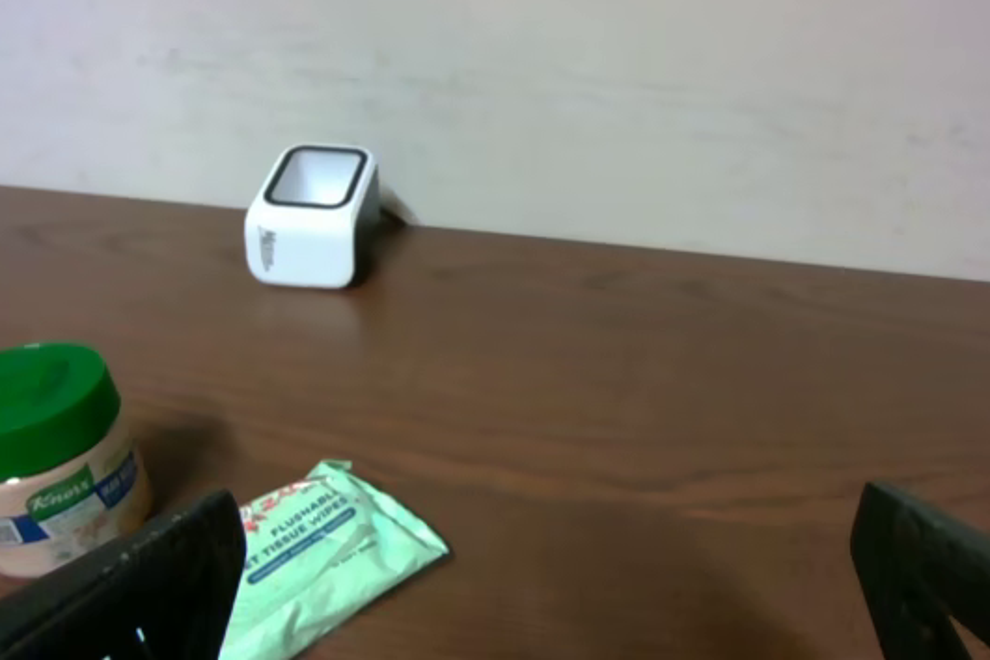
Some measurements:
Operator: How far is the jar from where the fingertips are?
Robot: The gap is 9.4 in.
